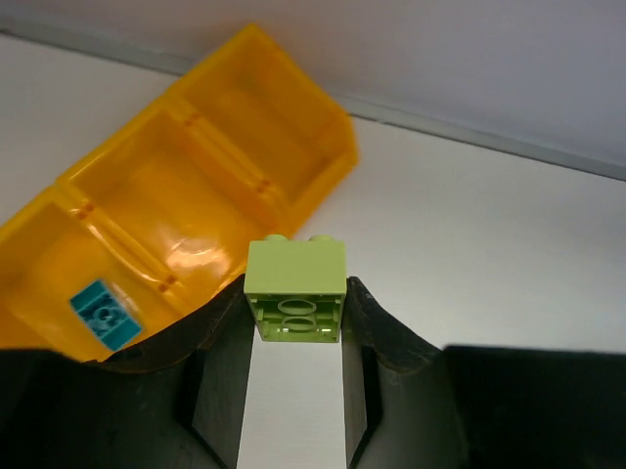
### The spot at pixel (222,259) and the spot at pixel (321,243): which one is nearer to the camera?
The spot at pixel (321,243) is closer to the camera.

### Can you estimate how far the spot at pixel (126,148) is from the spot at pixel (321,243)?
It comes to 290 millimetres.

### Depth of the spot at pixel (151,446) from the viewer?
I'd estimate 60 millimetres.

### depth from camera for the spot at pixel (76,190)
Close to 314 millimetres.

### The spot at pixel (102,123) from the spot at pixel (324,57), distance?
About 250 millimetres apart.

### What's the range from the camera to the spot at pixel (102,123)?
The camera is 403 millimetres from the spot at pixel (102,123).

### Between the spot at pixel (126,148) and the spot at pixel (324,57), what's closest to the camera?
Should be the spot at pixel (126,148).

